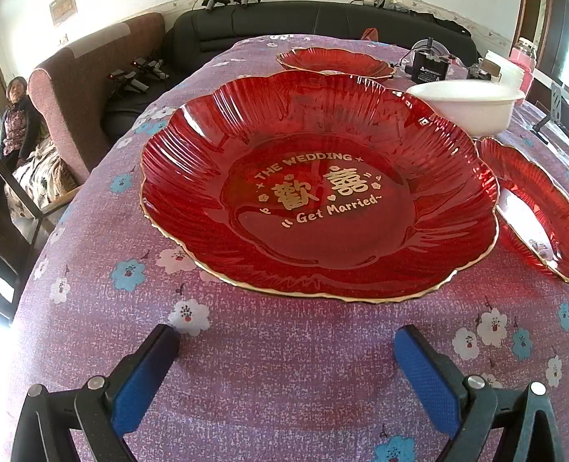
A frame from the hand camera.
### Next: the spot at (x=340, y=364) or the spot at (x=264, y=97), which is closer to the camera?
the spot at (x=340, y=364)

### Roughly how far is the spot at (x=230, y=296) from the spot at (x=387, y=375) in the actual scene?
0.080 meters

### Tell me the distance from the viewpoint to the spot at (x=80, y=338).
0.097 meters

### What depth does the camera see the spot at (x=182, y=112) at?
0.148 meters

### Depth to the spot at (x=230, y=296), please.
0.116 meters

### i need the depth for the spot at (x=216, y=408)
0.084 meters

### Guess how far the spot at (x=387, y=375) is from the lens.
0.092 meters

